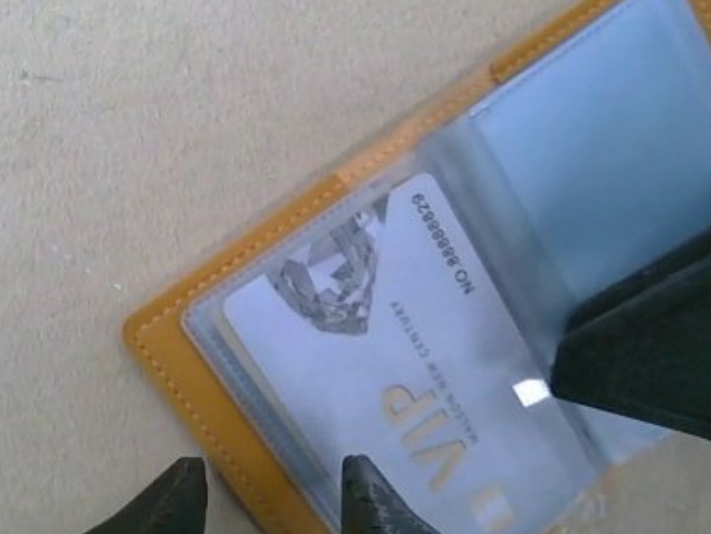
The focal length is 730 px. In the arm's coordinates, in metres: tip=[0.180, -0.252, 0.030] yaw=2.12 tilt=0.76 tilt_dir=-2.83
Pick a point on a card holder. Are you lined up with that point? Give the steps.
Card holder: pixel (500, 147)
Where the gripper would land, going straight down: (258, 453)
Error right in the image ~ 0.056 m
Error up in the image ~ 0.070 m
Image right, in the arm's axes = (cos(yaw), sin(yaw)) = (cos(2.12), sin(2.12)) = (-0.522, 0.853)
Image up, in the arm's axes = (-sin(yaw), cos(yaw)) = (-0.853, -0.522)
Move = error right * image right + error up * image up = 0.056 * (-0.522, 0.853) + 0.070 * (-0.853, -0.522) = (-0.089, 0.011) m
Goal = tip + move = (0.180, -0.252) + (-0.089, 0.011) = (0.091, -0.241) m
Distance to move = sqrt((-0.089)**2 + 0.011**2) = 0.090 m
Lined up (within 0.02 m)? 0.090 >= 0.02, so no
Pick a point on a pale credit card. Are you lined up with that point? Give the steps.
Pale credit card: pixel (384, 345)
Where the gripper would land, going straight down: (258, 453)
Error right in the image ~ 0.029 m
Error up in the image ~ 0.024 m
Image right, in the arm's axes = (cos(yaw), sin(yaw)) = (cos(2.12), sin(2.12)) = (-0.522, 0.853)
Image up, in the arm's axes = (-sin(yaw), cos(yaw)) = (-0.853, -0.522)
Move = error right * image right + error up * image up = 0.029 * (-0.522, 0.853) + 0.024 * (-0.853, -0.522) = (-0.036, 0.012) m
Goal = tip + move = (0.180, -0.252) + (-0.036, 0.012) = (0.144, -0.240) m
Distance to move = sqrt((-0.036)**2 + 0.012**2) = 0.038 m
Lined up (within 0.02 m)? 0.038 >= 0.02, so no
